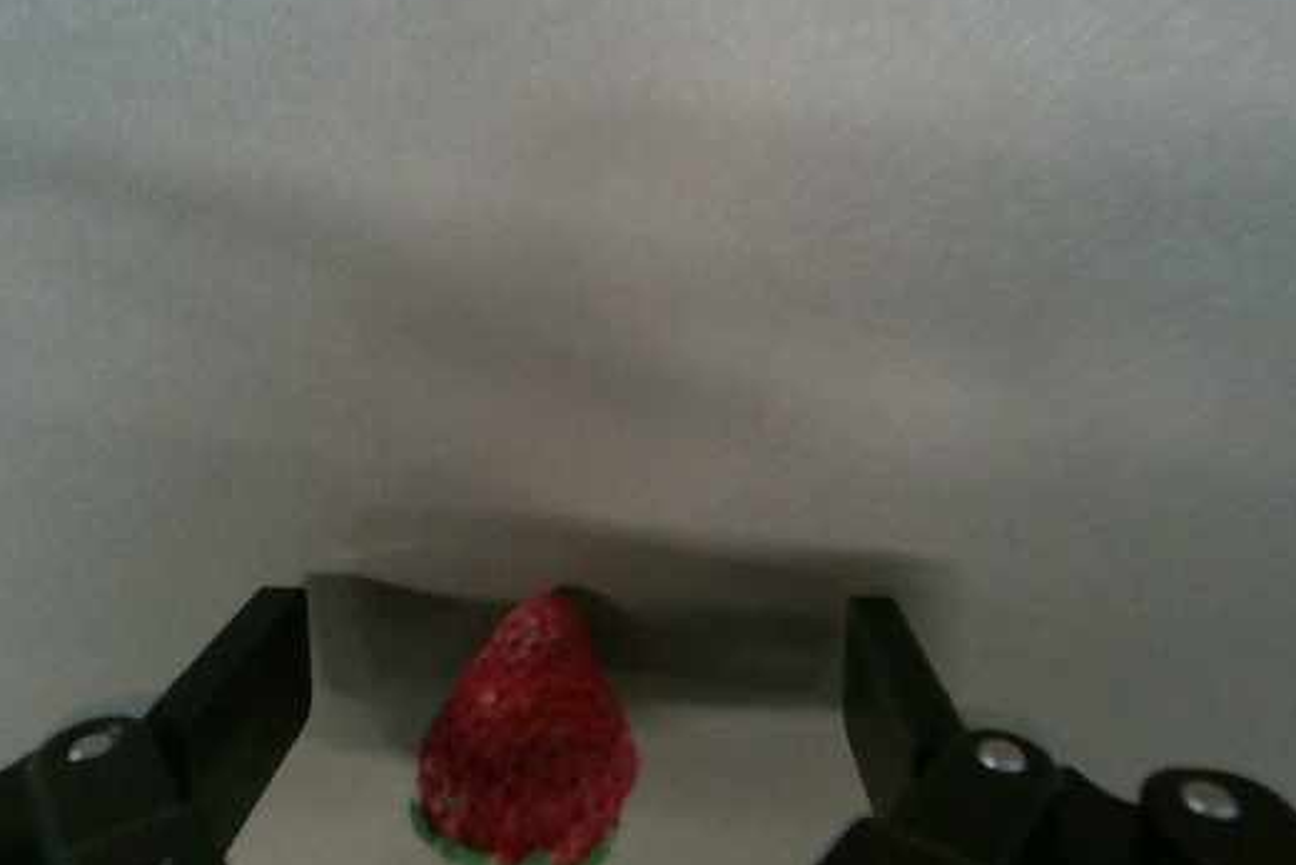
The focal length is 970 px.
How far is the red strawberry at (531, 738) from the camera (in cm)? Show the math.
True span ≈ 2.8 cm
Opposite edges: (450, 698), (629, 787)
Apparent span = √((629 − 450)² + (787 − 698)²) = 200 px
Depth = focal length × true span ÷ apparent span = 970 × 2.8 ÷ 200 = 13.6 cm
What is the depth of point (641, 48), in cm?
12.6
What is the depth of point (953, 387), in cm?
13.5
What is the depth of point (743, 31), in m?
0.125
